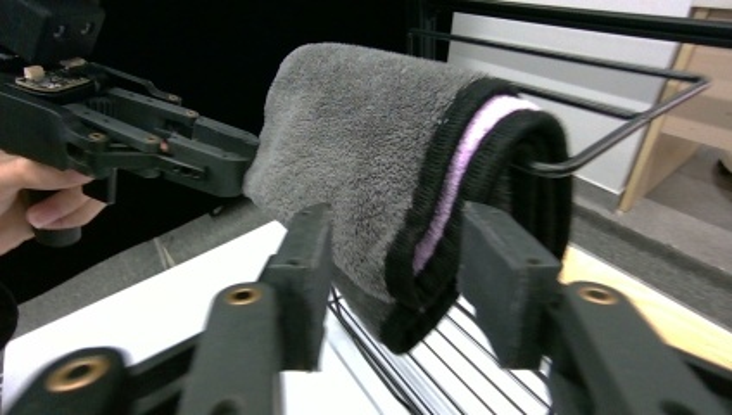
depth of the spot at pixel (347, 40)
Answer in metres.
1.38 m
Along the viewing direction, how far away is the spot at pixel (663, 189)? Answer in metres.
1.41 m
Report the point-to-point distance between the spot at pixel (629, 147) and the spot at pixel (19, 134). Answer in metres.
1.48 m
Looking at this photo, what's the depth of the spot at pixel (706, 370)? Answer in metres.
0.06 m
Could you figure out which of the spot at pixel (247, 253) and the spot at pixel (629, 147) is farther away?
the spot at pixel (629, 147)
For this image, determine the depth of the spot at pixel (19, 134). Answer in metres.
0.18 m
